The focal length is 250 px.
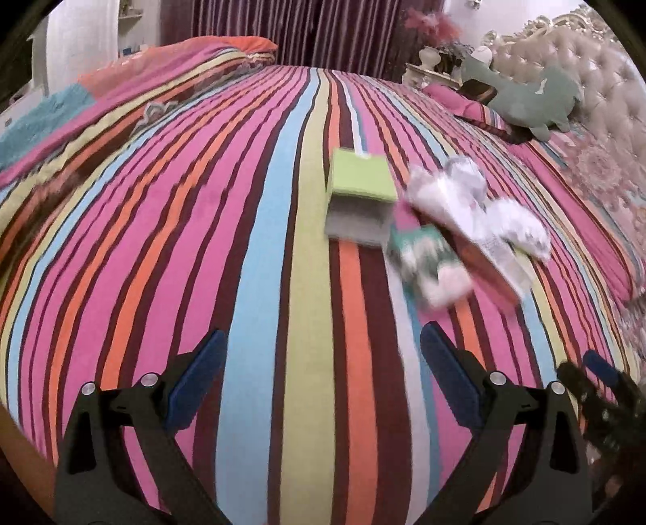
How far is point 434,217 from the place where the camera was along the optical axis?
22.7 cm

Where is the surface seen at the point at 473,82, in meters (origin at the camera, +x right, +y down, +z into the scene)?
(0.753, -0.901, 0.821)

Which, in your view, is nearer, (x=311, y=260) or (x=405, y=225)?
(x=311, y=260)

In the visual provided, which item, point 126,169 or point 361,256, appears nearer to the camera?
point 361,256

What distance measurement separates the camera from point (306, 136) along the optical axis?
340 millimetres

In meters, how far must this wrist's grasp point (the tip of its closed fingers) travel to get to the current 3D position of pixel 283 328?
0.036

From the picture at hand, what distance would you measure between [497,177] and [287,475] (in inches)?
22.44

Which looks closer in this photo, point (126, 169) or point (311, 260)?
point (311, 260)

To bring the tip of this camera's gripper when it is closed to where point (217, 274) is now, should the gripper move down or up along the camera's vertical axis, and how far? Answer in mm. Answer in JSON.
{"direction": "up", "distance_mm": 26}

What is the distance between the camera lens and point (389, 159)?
1.082 feet

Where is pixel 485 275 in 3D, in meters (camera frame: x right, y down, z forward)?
(0.150, 0.011, 0.194)

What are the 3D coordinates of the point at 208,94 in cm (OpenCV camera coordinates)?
(-29.5, -43.5, 48.3)

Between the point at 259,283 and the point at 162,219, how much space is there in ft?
0.409

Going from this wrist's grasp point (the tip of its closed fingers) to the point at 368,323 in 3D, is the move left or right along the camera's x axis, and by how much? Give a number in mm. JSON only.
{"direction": "right", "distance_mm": 31}

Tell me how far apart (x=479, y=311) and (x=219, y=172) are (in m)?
0.304

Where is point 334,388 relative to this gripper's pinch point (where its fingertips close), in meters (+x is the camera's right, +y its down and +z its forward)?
(0.007, 0.040, 0.005)

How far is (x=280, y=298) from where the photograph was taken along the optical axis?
0.169m

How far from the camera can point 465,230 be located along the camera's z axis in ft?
0.669

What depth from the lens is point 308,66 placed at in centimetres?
192.1

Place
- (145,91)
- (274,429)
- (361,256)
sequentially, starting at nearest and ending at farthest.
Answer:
1. (274,429)
2. (361,256)
3. (145,91)

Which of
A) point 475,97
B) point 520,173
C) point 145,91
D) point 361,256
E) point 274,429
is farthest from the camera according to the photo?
point 475,97

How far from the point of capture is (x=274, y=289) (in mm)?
173

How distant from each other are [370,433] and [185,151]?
37.5 cm

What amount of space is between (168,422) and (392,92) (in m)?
1.083

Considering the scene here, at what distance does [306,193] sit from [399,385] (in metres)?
0.196

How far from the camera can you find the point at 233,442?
0.106m

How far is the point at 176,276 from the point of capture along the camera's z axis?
0.166 metres
